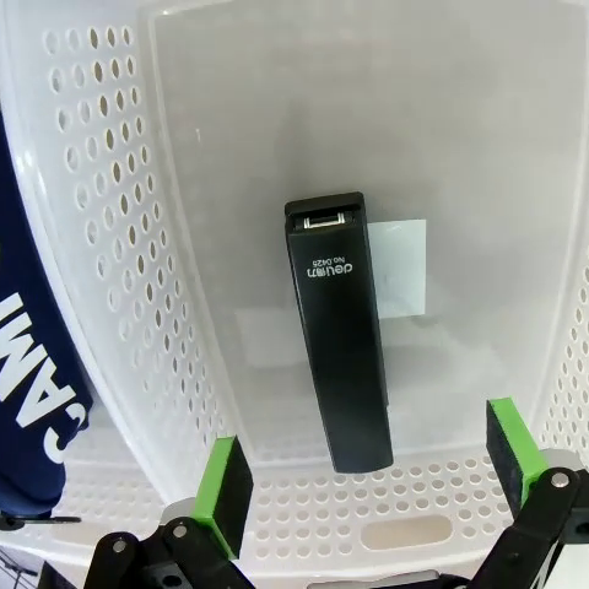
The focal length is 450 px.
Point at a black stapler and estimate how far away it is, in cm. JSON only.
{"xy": [338, 335], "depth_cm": 16.6}
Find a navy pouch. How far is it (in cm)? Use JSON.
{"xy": [9, 369], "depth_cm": 16.0}
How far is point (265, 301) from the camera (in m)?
0.206
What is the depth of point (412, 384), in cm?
24.0
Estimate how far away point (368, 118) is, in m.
0.165
